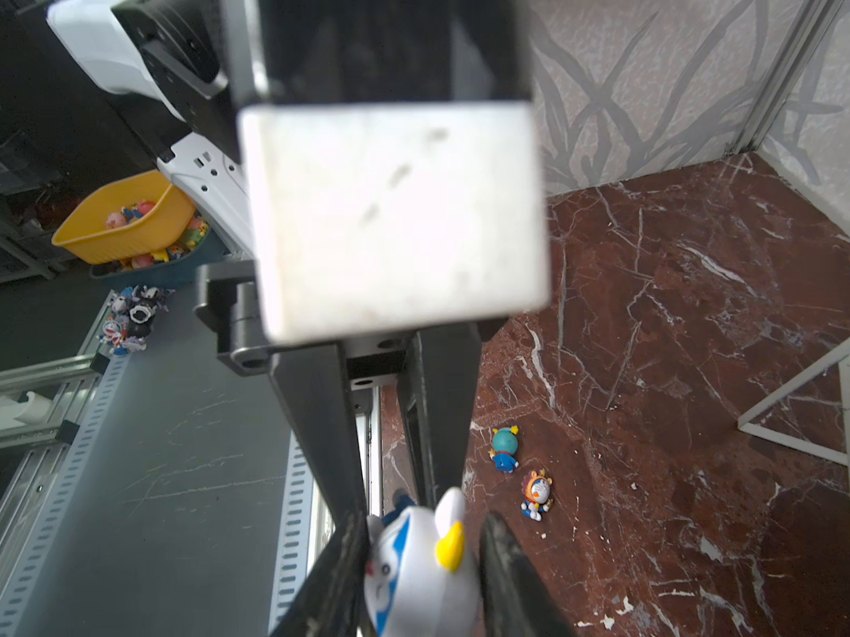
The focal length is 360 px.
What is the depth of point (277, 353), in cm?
9.8
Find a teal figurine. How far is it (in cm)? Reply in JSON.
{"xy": [502, 443], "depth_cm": 43.3}
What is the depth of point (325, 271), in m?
0.035
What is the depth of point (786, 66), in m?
0.581
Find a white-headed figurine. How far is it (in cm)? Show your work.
Location: (421, 582)
Edge pixels: (368, 562), (475, 562)
Size in pixels = 475 - 368 = 107 px
Physical size ≈ 2.6 cm
Depth = focal length * physical size / size in pixels = 360 * 2.6 / 107 = 8.7 cm
